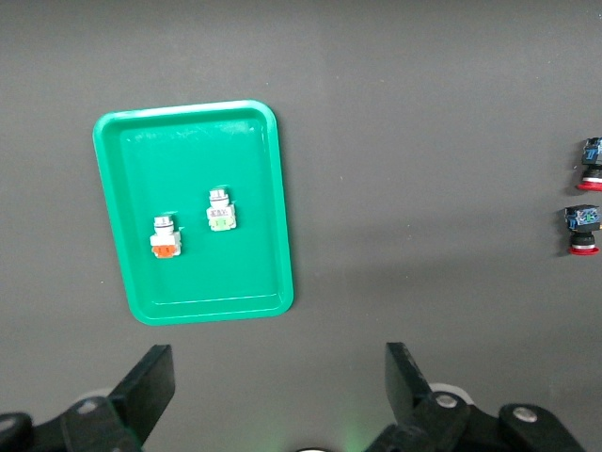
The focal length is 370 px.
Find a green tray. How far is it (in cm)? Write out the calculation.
Location: (164, 157)
Edges: (182, 106), (204, 321)
Size in the image = √((204 - 182)² + (321 - 106)²) = 216 px
True size ≈ 32.9 cm
Distance = focal length · true size / size in the image = 370 · 32.9 / 216 = 56.4 cm
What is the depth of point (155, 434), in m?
0.67
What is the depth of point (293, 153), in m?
0.55
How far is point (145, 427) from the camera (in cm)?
12.5
